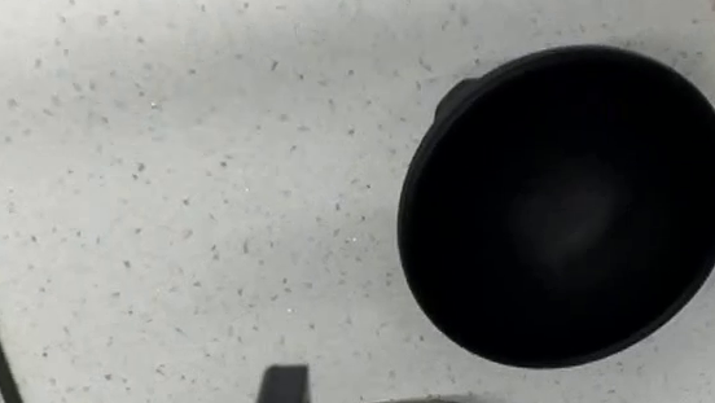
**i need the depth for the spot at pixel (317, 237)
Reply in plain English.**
From the lens, the spot at pixel (317, 237) is about 37.8 cm away.

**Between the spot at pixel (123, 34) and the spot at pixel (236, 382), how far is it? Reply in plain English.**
The 3D distance between the spot at pixel (236, 382) and the spot at pixel (123, 34) comes to 14.9 cm.

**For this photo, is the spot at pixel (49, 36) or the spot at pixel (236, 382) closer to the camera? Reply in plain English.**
Out of the spot at pixel (49, 36) and the spot at pixel (236, 382), closest to the camera is the spot at pixel (49, 36).

